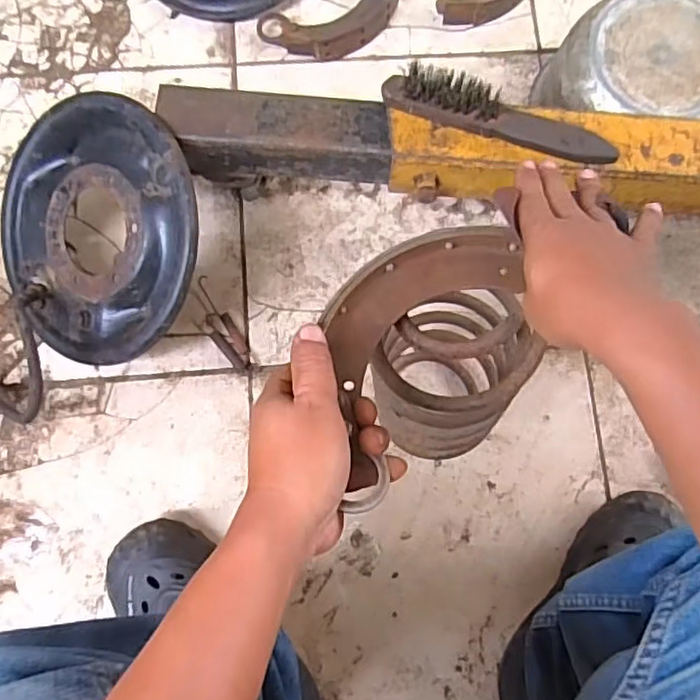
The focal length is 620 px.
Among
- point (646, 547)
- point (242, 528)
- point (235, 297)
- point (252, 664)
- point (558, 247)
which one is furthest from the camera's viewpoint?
point (235, 297)

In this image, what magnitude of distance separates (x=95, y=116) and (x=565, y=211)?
0.49m

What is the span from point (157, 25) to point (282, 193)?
28.5cm

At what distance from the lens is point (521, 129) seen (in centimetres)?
59.8

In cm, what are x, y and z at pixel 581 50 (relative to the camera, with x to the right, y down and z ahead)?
(25.8, -33.2, 68.6)

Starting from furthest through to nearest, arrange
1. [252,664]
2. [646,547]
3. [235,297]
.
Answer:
[235,297] → [646,547] → [252,664]

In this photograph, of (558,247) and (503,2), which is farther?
(503,2)

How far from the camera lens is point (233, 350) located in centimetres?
73.5

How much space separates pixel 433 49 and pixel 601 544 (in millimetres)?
646

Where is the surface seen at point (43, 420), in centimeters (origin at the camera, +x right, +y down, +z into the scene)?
(-34.4, 8.1, 72.0)

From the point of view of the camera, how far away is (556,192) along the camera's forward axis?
416mm

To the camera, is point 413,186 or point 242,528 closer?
point 242,528

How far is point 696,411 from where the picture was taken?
0.938 ft

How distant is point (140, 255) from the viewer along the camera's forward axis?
0.65 m

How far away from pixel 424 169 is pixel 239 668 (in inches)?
19.12

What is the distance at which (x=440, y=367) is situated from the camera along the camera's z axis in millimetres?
730

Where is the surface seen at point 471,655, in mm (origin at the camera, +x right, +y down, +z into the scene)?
(132, 332, 657)

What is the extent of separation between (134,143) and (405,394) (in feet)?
1.29

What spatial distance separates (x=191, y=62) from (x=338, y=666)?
75.0cm

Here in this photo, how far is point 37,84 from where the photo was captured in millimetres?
815

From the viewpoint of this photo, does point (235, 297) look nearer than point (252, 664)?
No

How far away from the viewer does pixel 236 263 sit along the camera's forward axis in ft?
2.49

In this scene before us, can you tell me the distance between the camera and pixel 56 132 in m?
0.68
